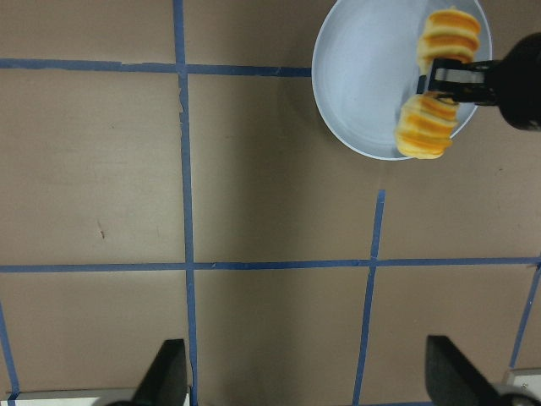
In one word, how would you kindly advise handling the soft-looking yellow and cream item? Gently
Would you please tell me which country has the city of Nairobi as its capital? Nairobi is the capital of Kenya.
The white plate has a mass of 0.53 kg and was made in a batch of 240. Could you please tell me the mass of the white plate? It is 0.53 kg.
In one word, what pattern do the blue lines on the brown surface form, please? Grid
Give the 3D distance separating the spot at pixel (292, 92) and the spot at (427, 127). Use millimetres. 152 mm
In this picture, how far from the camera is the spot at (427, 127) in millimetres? 383 mm
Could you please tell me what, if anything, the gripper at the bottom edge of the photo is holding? The gripper at the bottom edge is not holding anything.
